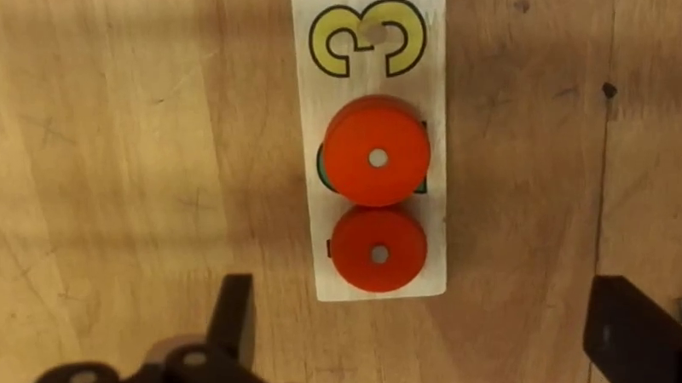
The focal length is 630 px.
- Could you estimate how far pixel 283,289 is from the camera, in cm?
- Roughly 26.8 cm from the viewpoint.
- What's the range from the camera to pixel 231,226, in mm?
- Estimated at 257 mm.
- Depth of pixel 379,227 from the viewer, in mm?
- It's roughly 234 mm from the lens.
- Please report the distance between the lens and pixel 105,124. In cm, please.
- Its depth is about 24.3 cm.
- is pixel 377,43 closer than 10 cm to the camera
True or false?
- False
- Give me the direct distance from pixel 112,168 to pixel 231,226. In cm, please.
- About 5.4 cm, straight-line.
